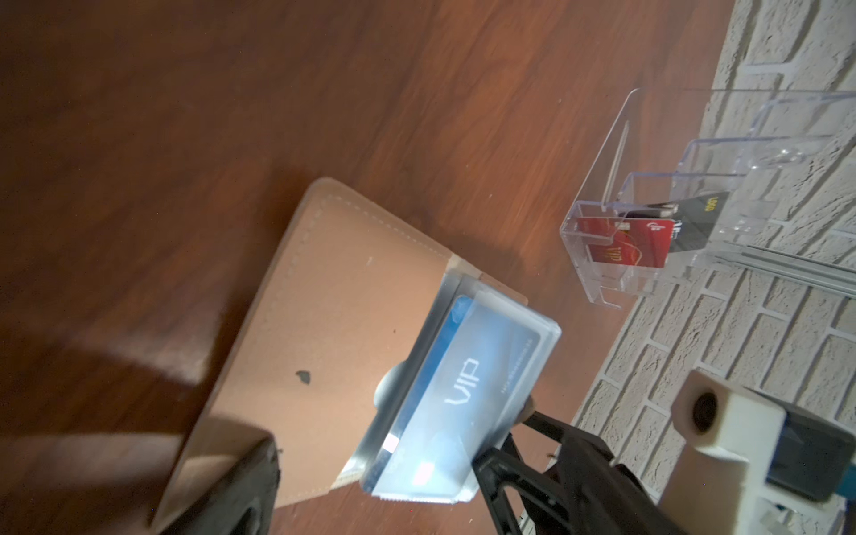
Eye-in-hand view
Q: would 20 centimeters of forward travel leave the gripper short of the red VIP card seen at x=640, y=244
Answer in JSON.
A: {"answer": false}
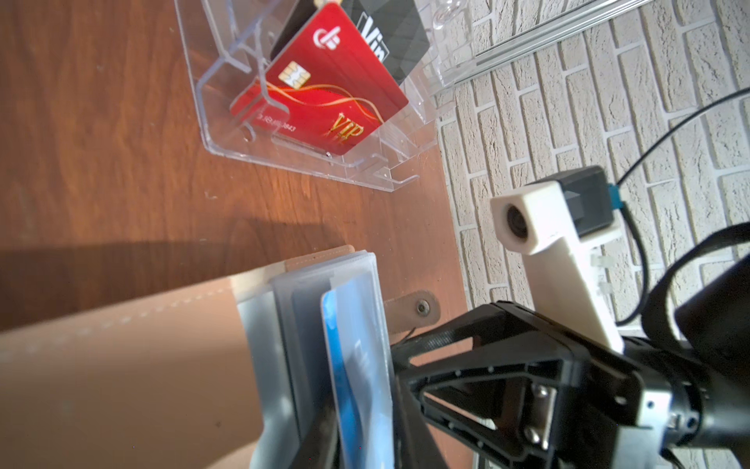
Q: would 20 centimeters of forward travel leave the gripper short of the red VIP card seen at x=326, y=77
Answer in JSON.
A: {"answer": false}
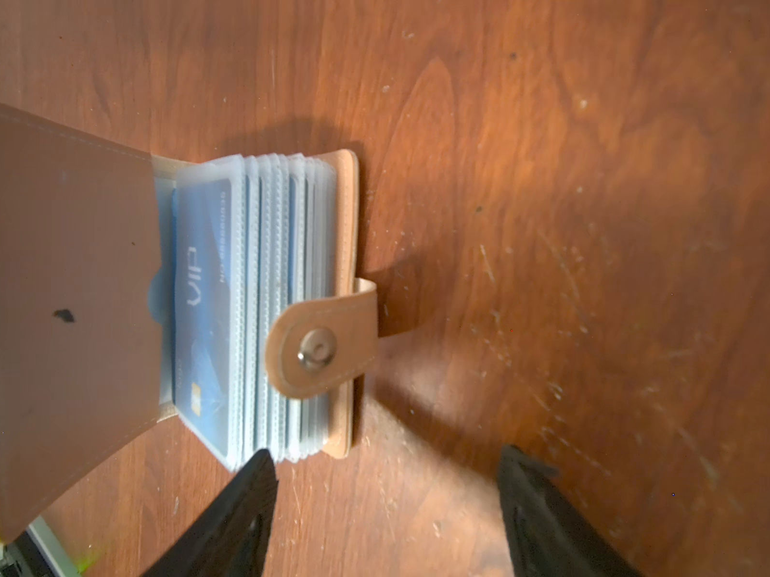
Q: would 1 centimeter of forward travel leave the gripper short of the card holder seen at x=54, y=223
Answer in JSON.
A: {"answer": true}
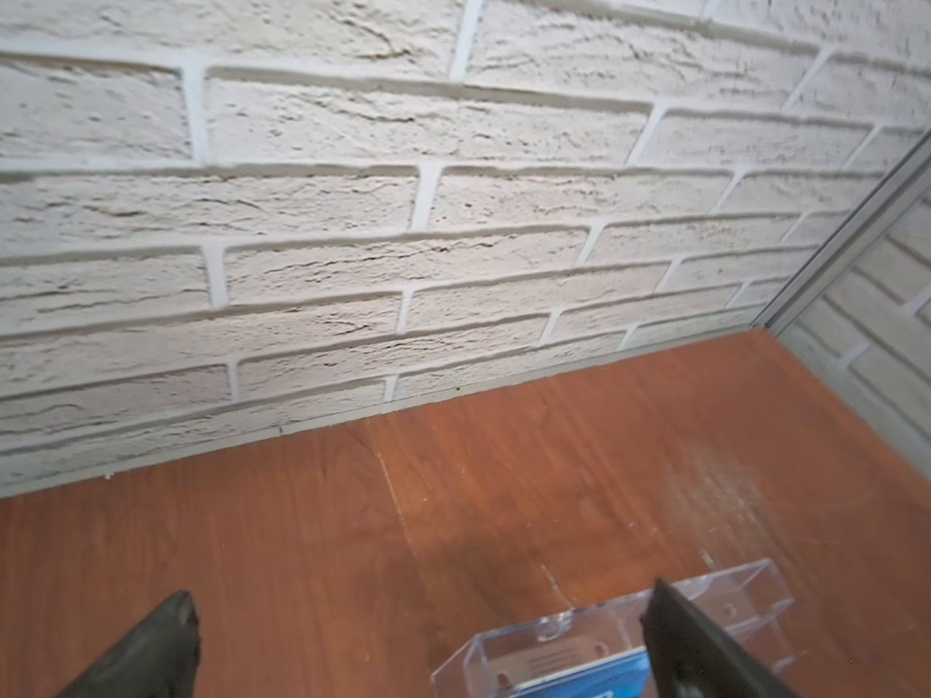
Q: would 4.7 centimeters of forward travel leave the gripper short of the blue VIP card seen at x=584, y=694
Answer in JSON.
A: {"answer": true}
